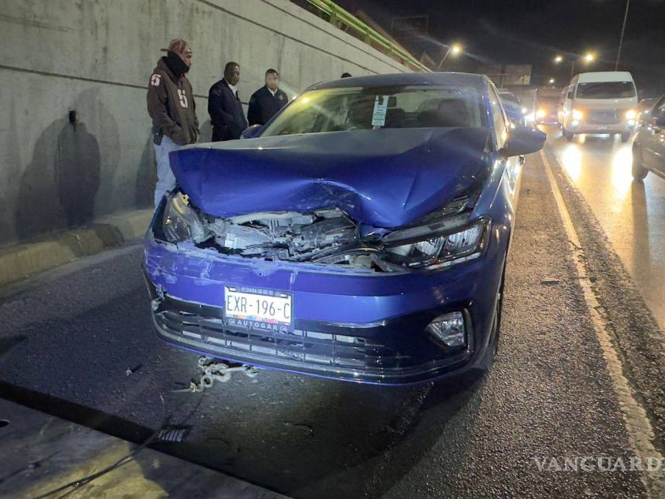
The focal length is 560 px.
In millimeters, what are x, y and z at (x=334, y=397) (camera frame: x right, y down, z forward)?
(7, 735, 2770)

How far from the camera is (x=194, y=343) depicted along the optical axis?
101 inches

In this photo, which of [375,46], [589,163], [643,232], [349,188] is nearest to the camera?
[349,188]

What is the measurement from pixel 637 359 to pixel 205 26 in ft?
22.4

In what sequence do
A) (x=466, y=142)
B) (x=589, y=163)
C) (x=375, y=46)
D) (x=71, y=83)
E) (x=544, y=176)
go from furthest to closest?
(x=375, y=46) > (x=589, y=163) > (x=544, y=176) > (x=71, y=83) > (x=466, y=142)

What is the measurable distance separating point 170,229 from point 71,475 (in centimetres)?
119

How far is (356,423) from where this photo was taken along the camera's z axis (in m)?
2.55

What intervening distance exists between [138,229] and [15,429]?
393 centimetres

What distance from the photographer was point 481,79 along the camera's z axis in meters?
4.68

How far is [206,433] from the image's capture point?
7.92 ft

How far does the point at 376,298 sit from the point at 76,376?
5.67 feet

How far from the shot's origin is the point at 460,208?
8.34ft

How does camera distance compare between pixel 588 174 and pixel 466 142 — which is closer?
pixel 466 142

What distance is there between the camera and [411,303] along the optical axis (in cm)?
226

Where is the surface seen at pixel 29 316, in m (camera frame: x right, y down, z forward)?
(-2.05, 0.46, 3.64)

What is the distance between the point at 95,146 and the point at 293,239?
4067 millimetres

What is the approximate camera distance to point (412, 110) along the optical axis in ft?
13.6

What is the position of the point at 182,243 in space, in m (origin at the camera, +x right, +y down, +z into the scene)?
(-0.72, -0.03, 2.63)

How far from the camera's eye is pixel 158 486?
6.67 feet

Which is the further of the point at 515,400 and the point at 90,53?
the point at 90,53

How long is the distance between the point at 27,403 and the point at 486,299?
222 centimetres

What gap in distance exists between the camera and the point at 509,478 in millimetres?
2185
